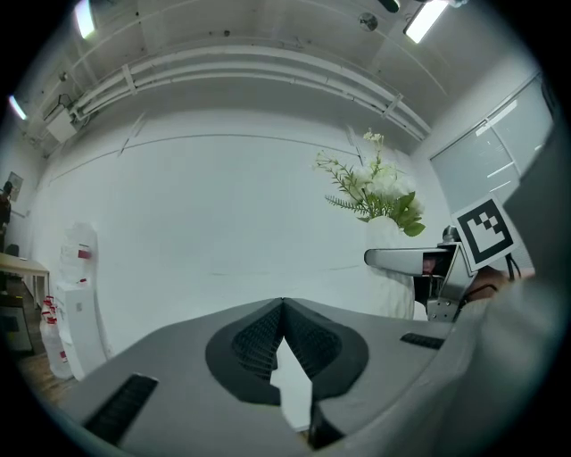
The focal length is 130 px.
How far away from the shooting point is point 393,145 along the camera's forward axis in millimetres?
1856

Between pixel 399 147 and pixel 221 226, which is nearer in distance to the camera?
pixel 221 226

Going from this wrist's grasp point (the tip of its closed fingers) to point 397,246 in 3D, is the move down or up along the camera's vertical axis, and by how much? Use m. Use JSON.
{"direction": "up", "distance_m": 0.027}

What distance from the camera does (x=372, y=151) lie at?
153.4 cm

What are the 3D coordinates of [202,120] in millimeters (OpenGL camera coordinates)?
(-920, 1198, -1110)

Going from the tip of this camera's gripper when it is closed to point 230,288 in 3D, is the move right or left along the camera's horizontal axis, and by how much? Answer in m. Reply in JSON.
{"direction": "left", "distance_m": 0.366}

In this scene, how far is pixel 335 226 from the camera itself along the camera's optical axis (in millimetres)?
1085

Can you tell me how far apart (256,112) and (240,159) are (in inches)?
31.54

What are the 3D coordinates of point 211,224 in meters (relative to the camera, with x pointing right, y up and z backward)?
(-0.529, 0.032, -0.876)

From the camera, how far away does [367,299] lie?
952 millimetres

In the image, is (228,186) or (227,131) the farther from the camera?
(227,131)

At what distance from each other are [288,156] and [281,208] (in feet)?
1.812

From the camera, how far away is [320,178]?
119.2 centimetres

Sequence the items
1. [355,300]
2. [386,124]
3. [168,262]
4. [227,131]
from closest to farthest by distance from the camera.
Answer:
[168,262] < [355,300] < [227,131] < [386,124]

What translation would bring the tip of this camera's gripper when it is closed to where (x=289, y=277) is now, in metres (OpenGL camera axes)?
(0.015, -0.277, -0.781)

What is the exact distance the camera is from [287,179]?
3.624 ft

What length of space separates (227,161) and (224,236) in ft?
2.164

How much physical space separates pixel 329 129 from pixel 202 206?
5.612ft

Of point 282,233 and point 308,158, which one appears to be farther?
point 308,158

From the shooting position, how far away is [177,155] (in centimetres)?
95.0

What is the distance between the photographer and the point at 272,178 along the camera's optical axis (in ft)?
3.539

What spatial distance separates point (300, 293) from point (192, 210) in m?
0.978

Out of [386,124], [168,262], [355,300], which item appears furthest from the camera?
[386,124]

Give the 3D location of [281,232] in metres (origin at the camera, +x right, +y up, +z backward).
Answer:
(-0.034, -0.026, -0.969)

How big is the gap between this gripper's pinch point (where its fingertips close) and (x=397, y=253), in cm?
13.4

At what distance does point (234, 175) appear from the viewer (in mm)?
1013

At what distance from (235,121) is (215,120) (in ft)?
0.769
